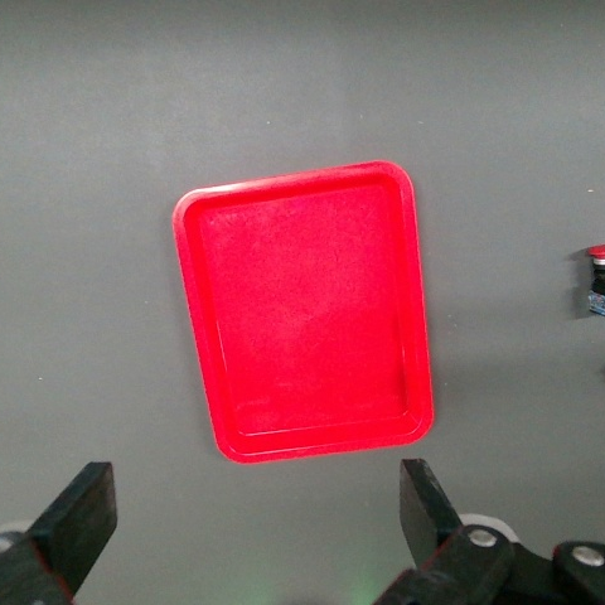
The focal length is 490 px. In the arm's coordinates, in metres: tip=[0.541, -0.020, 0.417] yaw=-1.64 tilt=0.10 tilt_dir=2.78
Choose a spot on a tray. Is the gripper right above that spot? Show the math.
Tray: pixel (301, 264)
Spot straight below the gripper: (292, 293)
Offset right in the image ≈ 0.012 m
Offset up in the image ≈ 0.035 m
Image right, in the arm's axes = (cos(yaw), sin(yaw)) = (cos(-1.64), sin(-1.64)) = (-0.069, -0.998)
Image up, in the arm's axes = (-sin(yaw), cos(yaw)) = (0.998, -0.069)
Move = offset right × image right + offset up × image up = 0.012 × (-0.069, -0.998) + 0.035 × (0.998, -0.069) = (0.034, -0.014) m
New position = tip + move = (0.541, -0.020) + (0.034, -0.014) = (0.575, -0.034) m
Length of the move = √(0.034² + (-0.014)²) = 0.037 m
Lined up (within 0.02 m)? 0.037 ≥ 0.02, so no
